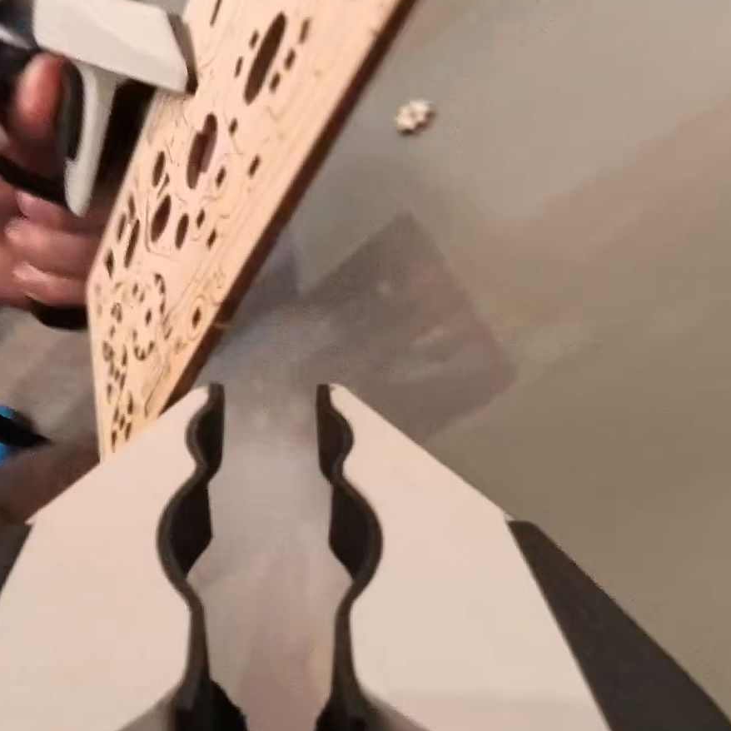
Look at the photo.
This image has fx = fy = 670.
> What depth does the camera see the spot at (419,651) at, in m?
Roughly 0.07 m.
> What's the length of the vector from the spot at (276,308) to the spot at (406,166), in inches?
Straight line: 3 in.
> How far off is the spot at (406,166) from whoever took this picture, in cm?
The depth is 29 cm.
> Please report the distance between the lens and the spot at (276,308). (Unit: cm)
Close to 28 cm.
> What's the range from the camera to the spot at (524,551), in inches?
I'd say 4 in.
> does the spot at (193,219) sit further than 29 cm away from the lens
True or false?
False.
